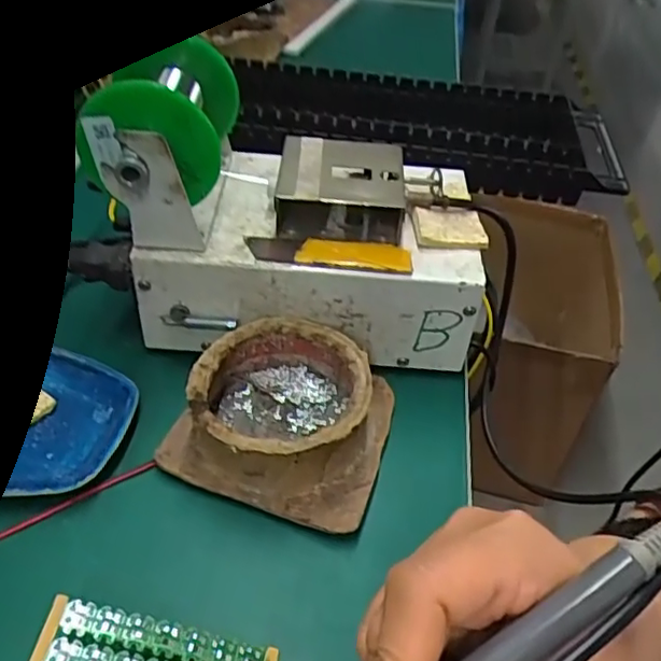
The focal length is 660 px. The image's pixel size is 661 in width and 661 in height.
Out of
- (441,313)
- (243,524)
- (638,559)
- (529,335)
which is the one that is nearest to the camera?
(638,559)

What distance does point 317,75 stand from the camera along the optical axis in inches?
23.78

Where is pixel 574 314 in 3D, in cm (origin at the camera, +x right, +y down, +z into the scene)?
(52.3, -3.4, 141.2)

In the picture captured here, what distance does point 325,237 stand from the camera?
0.346 meters

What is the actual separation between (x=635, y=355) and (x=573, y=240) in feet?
2.140

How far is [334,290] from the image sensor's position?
33.2 centimetres

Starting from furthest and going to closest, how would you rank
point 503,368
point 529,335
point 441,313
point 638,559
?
point 529,335
point 503,368
point 441,313
point 638,559

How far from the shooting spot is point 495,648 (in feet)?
0.652

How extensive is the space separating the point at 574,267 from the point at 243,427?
44.16 inches

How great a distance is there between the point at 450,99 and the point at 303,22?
43.1 centimetres

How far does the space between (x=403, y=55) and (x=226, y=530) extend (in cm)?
81.0

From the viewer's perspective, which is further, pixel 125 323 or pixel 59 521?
pixel 125 323

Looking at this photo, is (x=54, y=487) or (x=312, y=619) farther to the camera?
(x=54, y=487)

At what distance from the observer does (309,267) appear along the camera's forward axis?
326mm

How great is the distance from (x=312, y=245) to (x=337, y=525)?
137mm

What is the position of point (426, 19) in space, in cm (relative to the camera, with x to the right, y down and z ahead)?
(12.8, -41.1, 87.1)

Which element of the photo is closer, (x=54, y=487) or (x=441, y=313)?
(x=54, y=487)

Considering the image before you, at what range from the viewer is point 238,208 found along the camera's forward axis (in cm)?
36.1

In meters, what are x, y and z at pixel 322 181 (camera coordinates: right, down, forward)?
(-0.004, -0.076, 0.334)

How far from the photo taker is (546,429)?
101.9 centimetres

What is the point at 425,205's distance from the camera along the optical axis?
0.351m

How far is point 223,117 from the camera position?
1.238 ft

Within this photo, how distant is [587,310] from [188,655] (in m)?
1.320
